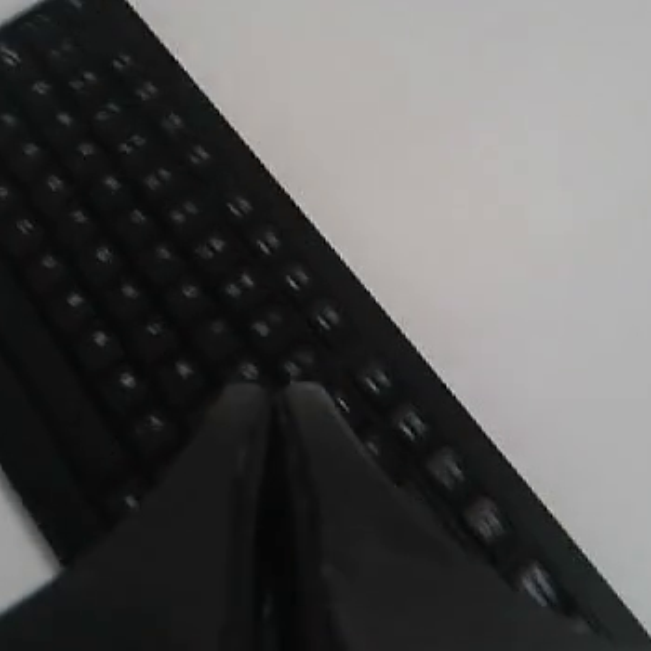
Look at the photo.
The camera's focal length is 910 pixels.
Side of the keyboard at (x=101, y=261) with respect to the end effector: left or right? left
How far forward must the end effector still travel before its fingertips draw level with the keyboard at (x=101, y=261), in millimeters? 227
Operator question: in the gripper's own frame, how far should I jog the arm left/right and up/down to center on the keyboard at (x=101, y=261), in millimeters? left 59, down 56
